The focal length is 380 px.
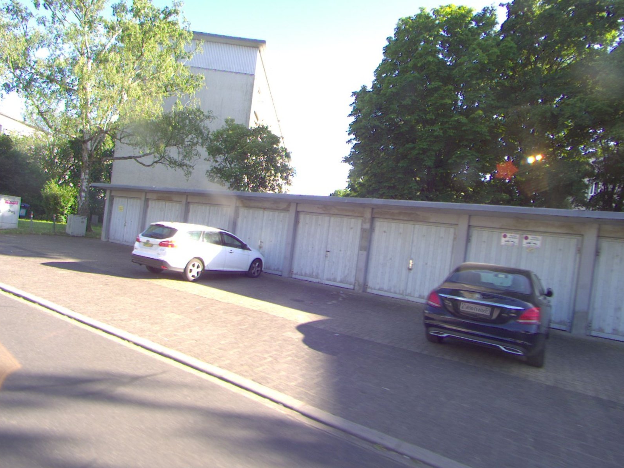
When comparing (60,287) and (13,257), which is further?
(13,257)

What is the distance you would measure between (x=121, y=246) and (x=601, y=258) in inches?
705

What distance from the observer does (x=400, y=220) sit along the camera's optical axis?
38.2 ft

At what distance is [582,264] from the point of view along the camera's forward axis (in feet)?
30.1

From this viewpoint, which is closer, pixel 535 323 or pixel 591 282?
pixel 535 323

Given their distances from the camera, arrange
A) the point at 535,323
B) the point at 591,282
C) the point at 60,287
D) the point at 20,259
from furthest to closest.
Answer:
1. the point at 20,259
2. the point at 591,282
3. the point at 60,287
4. the point at 535,323

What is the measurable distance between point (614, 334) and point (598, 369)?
3332mm

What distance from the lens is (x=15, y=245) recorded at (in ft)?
44.2

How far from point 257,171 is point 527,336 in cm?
1785

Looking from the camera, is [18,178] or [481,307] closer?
[481,307]

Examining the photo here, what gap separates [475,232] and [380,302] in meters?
3.18

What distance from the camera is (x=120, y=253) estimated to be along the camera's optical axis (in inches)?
594

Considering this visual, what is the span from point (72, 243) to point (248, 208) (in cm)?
798

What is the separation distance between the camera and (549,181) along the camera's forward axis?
17.6 meters

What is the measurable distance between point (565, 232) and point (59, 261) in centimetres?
1378

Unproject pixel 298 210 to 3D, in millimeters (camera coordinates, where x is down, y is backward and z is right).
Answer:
(-791, -13455, -477)

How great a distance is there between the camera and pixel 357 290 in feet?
39.4

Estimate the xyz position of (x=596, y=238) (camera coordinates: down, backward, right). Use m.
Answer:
(0.09, -9.04, 6.64)

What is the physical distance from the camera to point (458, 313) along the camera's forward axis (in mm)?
5777

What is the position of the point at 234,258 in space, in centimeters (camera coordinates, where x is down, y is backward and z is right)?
(71, -1163, -237)

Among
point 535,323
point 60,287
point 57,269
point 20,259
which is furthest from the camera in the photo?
point 20,259

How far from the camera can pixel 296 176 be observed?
77.9 feet

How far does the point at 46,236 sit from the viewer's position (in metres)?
18.1
